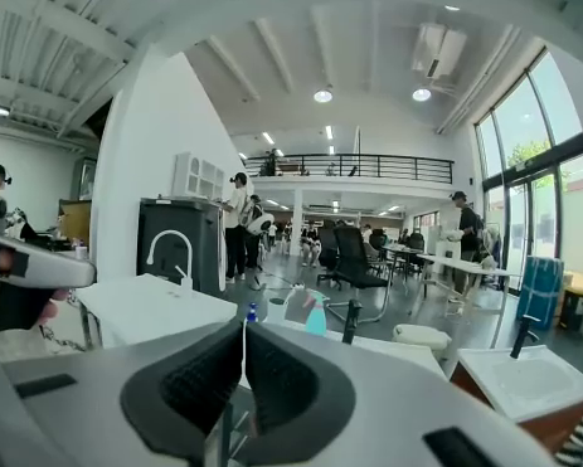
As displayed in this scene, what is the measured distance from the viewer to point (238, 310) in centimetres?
181.6

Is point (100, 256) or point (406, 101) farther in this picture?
point (406, 101)

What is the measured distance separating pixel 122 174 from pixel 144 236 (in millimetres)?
476

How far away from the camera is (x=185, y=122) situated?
2337mm

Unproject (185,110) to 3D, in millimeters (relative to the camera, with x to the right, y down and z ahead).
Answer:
(-1527, -1915, 2286)

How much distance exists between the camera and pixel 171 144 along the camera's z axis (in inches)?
84.62

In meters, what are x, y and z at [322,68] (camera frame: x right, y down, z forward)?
(1.197, -5.007, 4.836)

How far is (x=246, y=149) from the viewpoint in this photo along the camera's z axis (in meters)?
8.748

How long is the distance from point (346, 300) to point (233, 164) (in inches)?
134.71

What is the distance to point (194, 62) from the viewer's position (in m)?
4.263

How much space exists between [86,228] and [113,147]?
39.82 inches

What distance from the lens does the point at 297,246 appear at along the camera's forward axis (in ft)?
20.120

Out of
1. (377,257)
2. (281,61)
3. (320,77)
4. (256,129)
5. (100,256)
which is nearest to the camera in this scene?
(100,256)

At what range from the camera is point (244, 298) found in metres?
2.131

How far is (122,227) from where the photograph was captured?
0.972 meters

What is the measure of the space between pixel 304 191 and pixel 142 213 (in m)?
5.820

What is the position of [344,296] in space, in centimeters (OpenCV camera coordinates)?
(76.5, 88.1, 265.3)

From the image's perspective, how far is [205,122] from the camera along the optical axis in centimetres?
280.3

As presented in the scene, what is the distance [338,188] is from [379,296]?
3800mm

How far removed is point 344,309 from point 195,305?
1891 mm

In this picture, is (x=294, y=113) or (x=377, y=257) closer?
(x=377, y=257)

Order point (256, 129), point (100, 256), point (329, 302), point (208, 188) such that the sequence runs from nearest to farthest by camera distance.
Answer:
point (100, 256) → point (329, 302) → point (208, 188) → point (256, 129)

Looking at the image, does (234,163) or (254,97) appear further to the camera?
(254,97)
